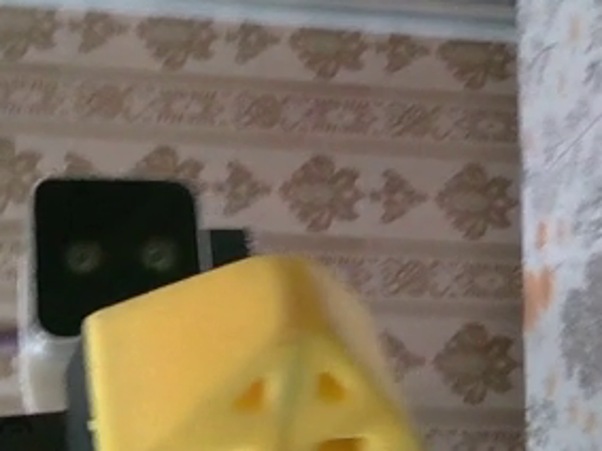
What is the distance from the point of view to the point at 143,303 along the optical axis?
13.3 cm

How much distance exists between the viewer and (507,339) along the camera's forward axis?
2.308 feet

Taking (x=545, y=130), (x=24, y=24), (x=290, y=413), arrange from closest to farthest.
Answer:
(x=290, y=413) < (x=545, y=130) < (x=24, y=24)

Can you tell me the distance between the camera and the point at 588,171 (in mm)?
493

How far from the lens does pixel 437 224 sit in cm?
72.4

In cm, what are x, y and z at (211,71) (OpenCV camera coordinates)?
(-7.7, -13.7, 74.8)

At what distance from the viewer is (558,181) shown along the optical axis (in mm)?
549

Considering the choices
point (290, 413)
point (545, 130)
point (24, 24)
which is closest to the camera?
point (290, 413)

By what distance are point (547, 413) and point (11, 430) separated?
1.458 feet

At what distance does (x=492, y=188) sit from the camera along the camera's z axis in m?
0.73

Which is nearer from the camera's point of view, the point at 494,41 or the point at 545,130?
the point at 545,130

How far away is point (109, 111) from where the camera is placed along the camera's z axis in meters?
0.74

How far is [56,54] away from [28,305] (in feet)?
1.92

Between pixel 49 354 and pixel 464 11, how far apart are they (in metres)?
0.62

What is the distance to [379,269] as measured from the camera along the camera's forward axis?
71.6cm

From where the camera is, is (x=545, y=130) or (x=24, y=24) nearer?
(x=545, y=130)

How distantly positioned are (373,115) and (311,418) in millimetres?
636

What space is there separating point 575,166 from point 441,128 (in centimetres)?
23.6

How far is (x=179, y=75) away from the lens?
747mm

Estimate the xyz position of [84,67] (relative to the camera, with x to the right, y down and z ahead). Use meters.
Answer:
(-0.187, -0.139, 0.746)

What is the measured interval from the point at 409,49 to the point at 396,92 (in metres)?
0.04

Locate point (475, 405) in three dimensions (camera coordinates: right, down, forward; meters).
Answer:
(0.148, 0.151, 0.692)
